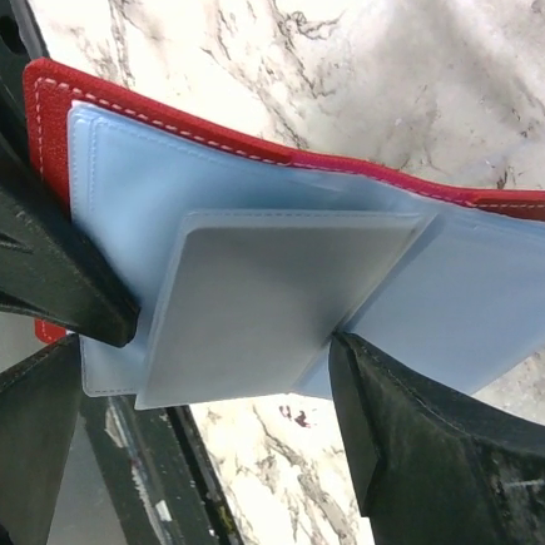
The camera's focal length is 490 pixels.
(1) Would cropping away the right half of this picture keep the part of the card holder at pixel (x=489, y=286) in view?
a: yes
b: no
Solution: b
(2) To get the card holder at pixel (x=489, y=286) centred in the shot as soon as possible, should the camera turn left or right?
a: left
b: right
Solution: b
